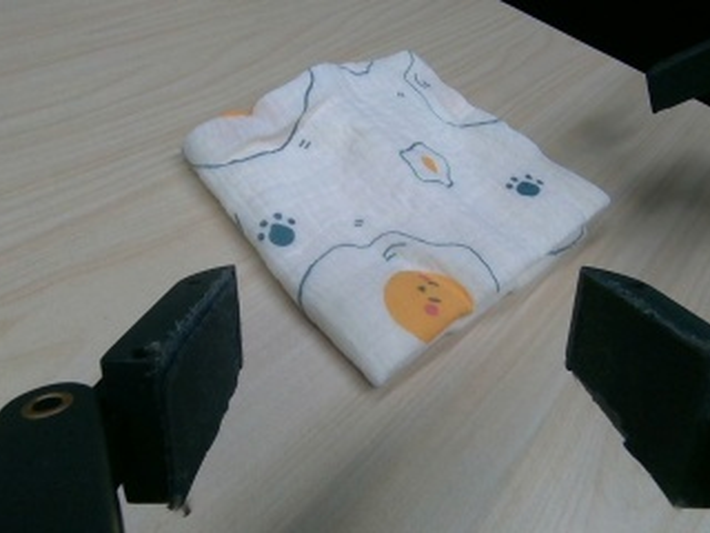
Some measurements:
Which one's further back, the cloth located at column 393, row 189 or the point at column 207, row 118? the point at column 207, row 118
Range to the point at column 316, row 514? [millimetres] about 143 millimetres
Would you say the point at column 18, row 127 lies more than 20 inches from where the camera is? nope
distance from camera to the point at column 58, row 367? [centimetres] about 15.9 centimetres
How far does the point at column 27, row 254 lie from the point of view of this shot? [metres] about 0.185 metres
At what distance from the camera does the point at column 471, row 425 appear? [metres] about 0.168 metres
